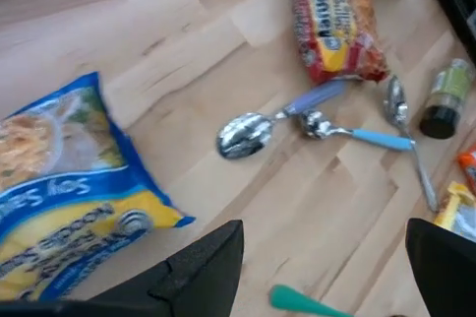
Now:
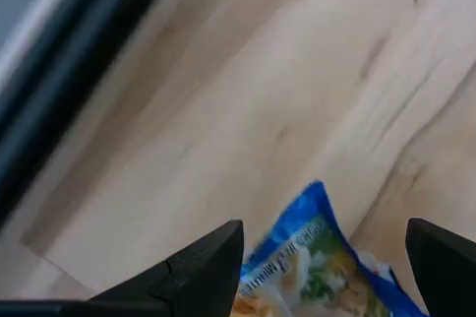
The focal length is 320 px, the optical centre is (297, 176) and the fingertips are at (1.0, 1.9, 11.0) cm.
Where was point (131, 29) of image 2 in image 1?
out of view
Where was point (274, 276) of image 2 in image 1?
[54, 109]
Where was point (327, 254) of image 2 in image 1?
[92, 105]
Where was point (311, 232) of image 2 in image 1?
[84, 91]
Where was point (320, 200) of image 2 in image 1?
[93, 81]
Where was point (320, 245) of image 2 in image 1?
[88, 101]
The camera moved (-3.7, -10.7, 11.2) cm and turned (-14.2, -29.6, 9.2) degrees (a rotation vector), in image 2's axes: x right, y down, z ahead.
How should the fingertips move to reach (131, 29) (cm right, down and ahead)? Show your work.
Same point in image 1: out of view, so can't triangulate
Depth: about 13.6 cm
Right of the camera: about -7.2 cm
Down from the camera: about -6.4 cm
Offset = (right, down, depth) - fingertips = (-7.2, -6.4, 13.6) - (1.0, 1.9, 11.0) = (-8.2, -8.3, 2.6) cm
If I closed now, would that point be between the fingertips? no
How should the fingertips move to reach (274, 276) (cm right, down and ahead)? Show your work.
Same point in image 1: (54, 109)
Lens distortion: small
With the camera's turn undone = (54, 109) rotated by (14.2, 29.6, -9.2) degrees = (235, 66)
Disparity in y = 66 - 276 = -210 px
Pixels from centre = 66 - 176 = -110 px
Depth = (focal length * move down - pixels from centre * move ahead) / disparity = (320 * (-10.7) - (-110) * 11.2) / (-210) = (-3424 - (-1232)) / (-210) = -2192 / (-210) = 10.4 cm
Right of the camera = (x - centre x) * depth / focal length = (274 - 297) * 10.4 / 320 = -0.7 cm
Down from the camera = (y - centre y) * depth / focal length = (276 - 176) * 10.4 / 320 = 3.2 cm
Offset = (right, down, depth) - fingertips = (-0.7, 3.2, 10.4) - (1.0, 1.9, 11.0) = (-1.7, 1.3, -0.6) cm
If I closed now, would that point be between the fingertips? maybe
